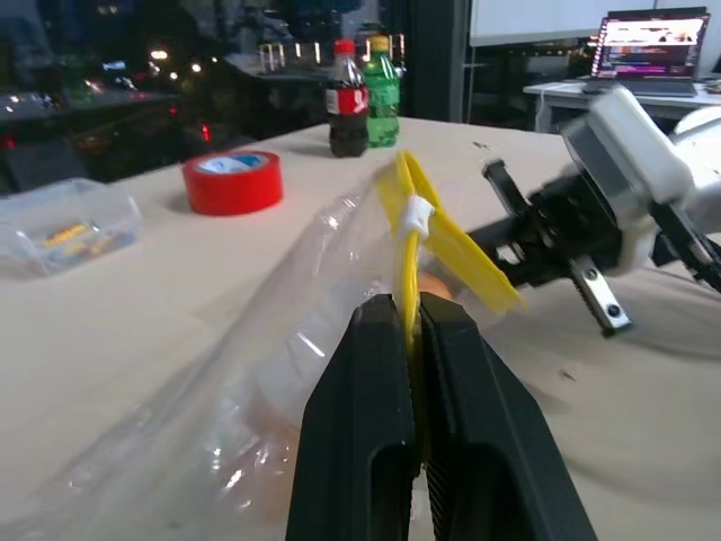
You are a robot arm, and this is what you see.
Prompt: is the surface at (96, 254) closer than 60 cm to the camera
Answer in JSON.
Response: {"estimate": true}

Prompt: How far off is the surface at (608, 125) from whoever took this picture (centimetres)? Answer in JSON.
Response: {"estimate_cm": 17.5}

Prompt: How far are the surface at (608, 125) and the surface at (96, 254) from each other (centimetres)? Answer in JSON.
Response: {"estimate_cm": 41.0}

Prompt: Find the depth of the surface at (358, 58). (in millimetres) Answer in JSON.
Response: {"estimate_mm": 637}

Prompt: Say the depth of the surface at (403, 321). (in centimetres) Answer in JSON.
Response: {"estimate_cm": 8.1}

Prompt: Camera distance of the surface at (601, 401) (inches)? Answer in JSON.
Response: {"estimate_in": 8.7}

